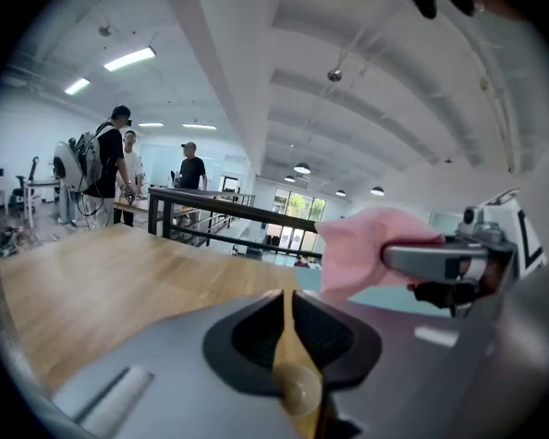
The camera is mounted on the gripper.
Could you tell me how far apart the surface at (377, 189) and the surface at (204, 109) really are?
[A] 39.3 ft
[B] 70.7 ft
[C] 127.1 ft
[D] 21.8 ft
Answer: D
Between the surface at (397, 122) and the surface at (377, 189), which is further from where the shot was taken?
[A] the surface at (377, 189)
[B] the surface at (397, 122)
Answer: A
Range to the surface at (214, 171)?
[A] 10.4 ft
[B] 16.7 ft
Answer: B
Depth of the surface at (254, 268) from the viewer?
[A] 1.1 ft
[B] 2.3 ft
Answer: B
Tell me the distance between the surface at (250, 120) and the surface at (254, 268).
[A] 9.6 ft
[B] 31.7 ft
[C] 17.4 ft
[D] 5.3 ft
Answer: A
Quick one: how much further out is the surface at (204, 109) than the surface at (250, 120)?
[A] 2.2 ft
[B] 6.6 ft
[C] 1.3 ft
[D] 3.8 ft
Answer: D
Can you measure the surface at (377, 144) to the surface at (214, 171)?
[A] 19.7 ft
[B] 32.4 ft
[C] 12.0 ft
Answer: A
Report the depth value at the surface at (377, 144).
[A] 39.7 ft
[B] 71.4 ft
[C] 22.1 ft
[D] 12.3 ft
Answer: D
